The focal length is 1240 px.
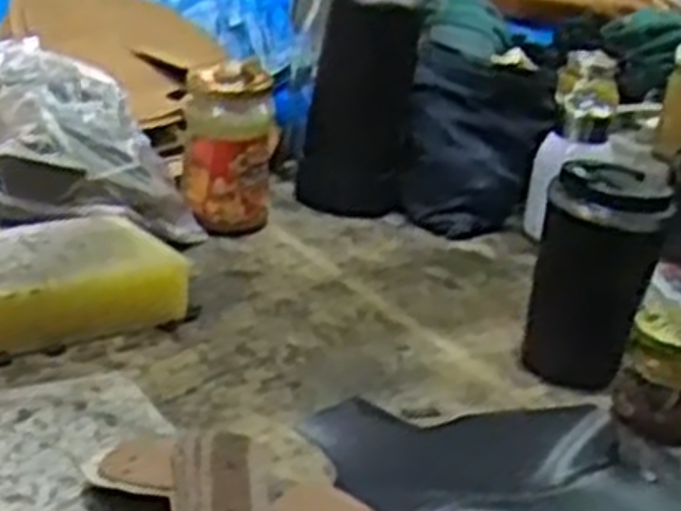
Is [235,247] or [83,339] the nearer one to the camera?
[83,339]

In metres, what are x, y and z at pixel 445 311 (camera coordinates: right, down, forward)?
(0.082, 0.044, 0.977)

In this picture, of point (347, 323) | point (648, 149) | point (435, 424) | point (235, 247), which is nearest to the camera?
point (435, 424)

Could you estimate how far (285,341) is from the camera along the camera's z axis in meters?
0.881

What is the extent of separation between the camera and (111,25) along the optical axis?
122.3 cm

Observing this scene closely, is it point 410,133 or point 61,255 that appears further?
point 410,133

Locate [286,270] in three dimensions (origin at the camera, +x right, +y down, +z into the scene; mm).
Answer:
(-43, 12, 1001)

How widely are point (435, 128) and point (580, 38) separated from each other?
37.8 cm

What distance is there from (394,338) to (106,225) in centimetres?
22.7

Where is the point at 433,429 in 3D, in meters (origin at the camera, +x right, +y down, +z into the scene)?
(0.060, 0.111, 0.804)

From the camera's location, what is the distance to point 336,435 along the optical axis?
77.1 cm

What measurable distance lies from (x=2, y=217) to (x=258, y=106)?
0.770ft

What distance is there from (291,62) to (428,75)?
13.6cm

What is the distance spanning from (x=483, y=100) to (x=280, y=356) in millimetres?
396

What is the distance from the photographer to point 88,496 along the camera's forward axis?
23.42 inches

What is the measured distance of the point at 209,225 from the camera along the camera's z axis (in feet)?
3.402

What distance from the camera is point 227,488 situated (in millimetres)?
555

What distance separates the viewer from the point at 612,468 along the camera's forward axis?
0.703m

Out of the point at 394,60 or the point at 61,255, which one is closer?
the point at 61,255

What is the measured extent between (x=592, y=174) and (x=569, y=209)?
42 millimetres

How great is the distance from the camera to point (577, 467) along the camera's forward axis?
68.9cm

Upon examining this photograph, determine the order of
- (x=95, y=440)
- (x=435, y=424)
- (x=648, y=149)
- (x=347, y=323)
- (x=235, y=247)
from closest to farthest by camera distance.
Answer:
(x=95, y=440) < (x=435, y=424) < (x=347, y=323) < (x=235, y=247) < (x=648, y=149)

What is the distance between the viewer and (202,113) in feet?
3.353
